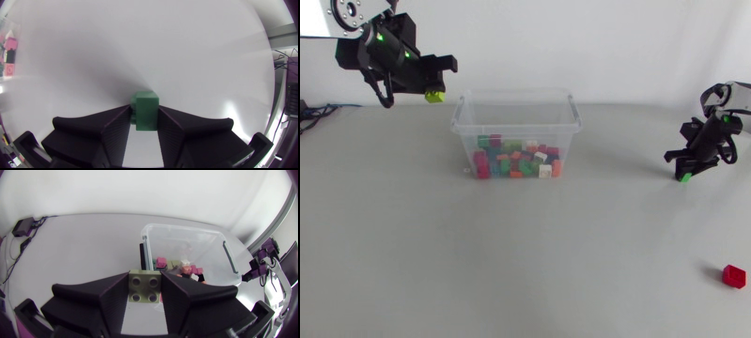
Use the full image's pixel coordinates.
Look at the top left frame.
The distance between the lens and the green brick at <145, 110> is four inches.
Relative to the camera, the spot at <167, 85> sits at a depth of five inches.
The estimated distance from the spot at <220, 70> to the green brick at <145, 110> is five inches.
Of the spot at <124, 109> and the spot at <214, 73>, the shallower in depth is the spot at <124, 109>.
From the viewpoint of this photo, the spot at <220, 70> is five inches away.
